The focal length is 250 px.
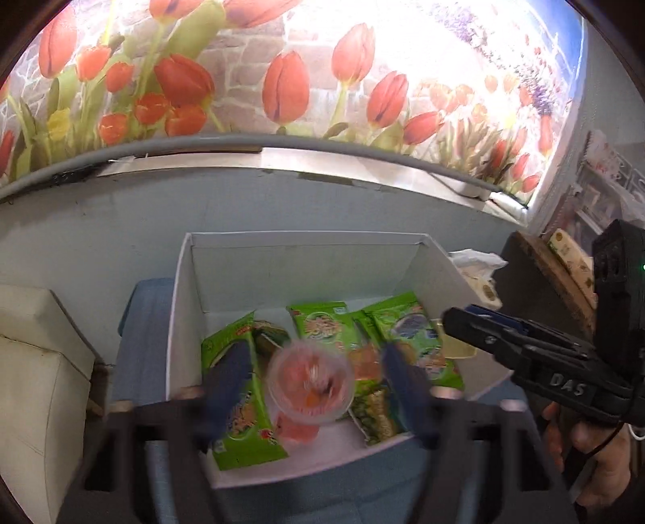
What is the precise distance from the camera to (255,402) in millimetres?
177

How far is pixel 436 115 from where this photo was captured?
1.000 ft

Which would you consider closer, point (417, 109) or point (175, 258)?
point (417, 109)

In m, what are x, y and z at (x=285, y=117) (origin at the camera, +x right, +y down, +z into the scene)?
(-0.043, -0.208, 0.267)

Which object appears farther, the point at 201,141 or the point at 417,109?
the point at 417,109

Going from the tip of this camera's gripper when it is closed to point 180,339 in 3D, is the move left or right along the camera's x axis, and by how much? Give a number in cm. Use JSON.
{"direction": "left", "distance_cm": 9.7}

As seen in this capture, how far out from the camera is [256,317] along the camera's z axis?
0.292m

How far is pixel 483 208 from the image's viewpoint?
1.599 feet

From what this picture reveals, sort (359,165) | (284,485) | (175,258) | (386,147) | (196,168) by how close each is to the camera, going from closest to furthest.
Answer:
(284,485), (196,168), (386,147), (175,258), (359,165)

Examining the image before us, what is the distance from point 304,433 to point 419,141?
43.5cm

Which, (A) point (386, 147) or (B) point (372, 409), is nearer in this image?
(B) point (372, 409)

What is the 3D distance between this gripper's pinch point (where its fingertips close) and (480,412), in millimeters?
89

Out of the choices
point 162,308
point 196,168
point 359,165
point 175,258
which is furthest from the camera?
point 359,165

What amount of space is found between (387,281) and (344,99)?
0.853 feet

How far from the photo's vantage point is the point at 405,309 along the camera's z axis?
311 mm

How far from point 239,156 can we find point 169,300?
0.242 m

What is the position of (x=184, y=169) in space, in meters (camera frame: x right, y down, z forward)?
(-0.194, -0.159, 0.296)

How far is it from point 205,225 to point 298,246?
20.2cm

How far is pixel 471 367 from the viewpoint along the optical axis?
9.18 inches

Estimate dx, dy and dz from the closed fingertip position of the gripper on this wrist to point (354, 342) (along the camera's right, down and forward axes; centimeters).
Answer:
(4.3, 3.9, 15.1)

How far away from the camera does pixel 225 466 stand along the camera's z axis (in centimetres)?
15.9

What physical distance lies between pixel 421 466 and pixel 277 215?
1.312 feet

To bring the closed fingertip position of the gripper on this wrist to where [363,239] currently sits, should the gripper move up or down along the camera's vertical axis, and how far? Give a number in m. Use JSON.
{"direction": "up", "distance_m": 0.079}

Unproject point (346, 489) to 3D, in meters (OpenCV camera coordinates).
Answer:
(0.027, 0.202, 0.173)

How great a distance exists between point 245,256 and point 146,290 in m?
0.180

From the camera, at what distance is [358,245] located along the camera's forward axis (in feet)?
0.914

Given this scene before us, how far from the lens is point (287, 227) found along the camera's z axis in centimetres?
40.2
